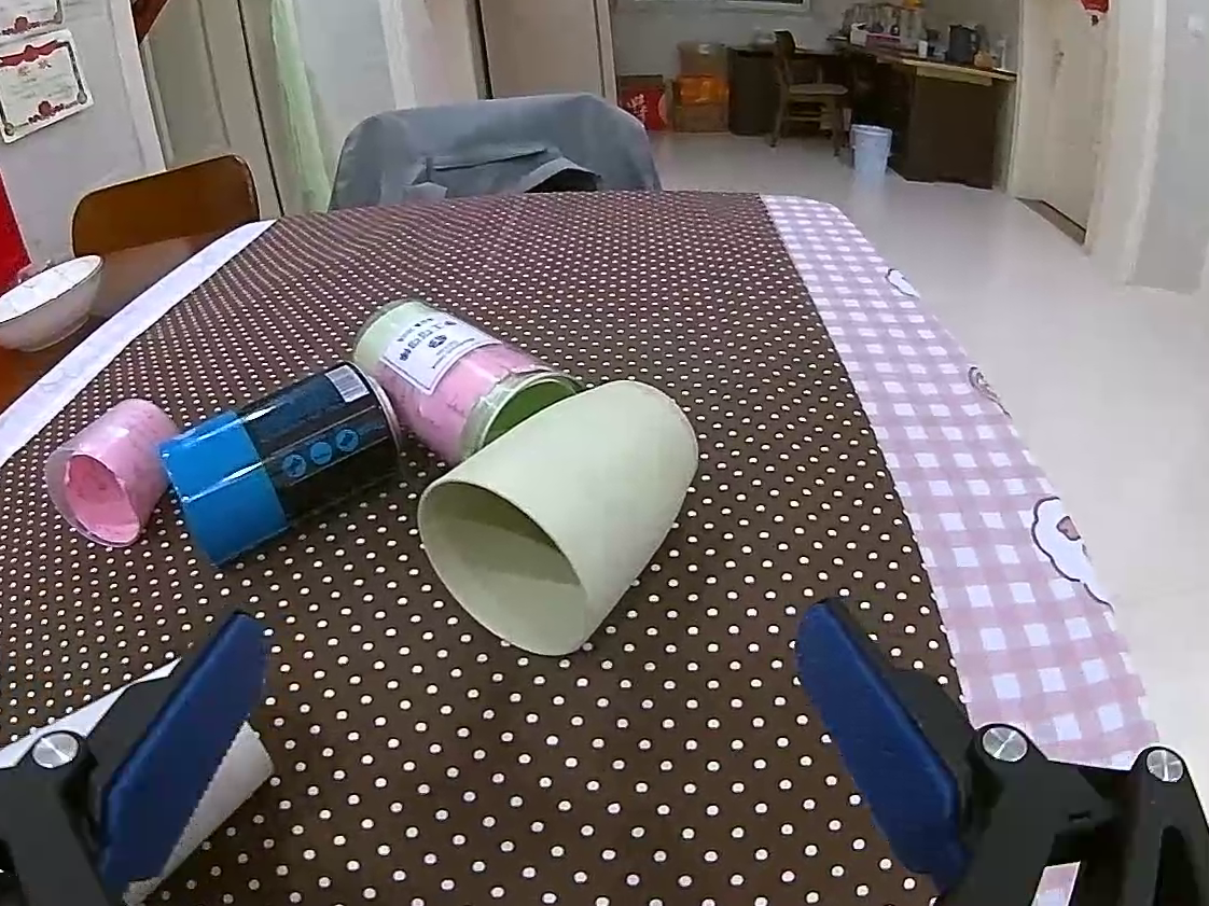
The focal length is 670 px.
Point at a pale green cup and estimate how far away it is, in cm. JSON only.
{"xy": [558, 500], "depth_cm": 21.4}
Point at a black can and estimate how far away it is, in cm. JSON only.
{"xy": [289, 462], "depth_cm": 28.8}
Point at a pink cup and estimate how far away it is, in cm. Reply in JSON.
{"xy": [106, 473], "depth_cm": 32.2}
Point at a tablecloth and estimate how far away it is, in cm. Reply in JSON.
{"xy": [634, 834], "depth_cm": 18.4}
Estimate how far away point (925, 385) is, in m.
0.369
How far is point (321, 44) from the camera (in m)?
2.044
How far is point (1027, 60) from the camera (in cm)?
243.4
